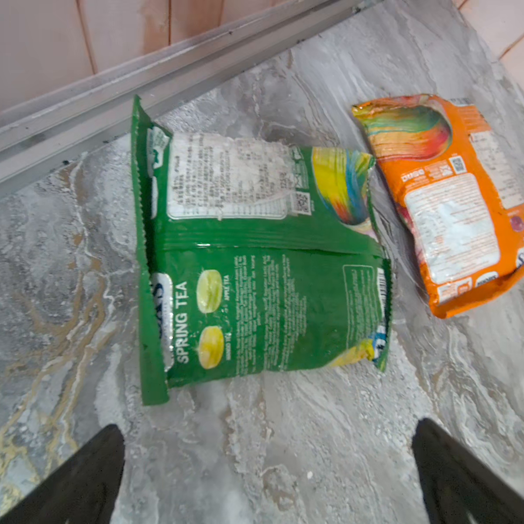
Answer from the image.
Question: If the arm swaps the places of the green snack pouch near 263,264 and the orange pouch near 452,184, which way does the green snack pouch near 263,264 travel in the image, left or right?
A: left
B: right
Answer: B

Question: From the camera's view, can you rule out the green snack pouch near 263,264 being to the right of the orange pouch near 452,184?
A: yes
B: no
Answer: A

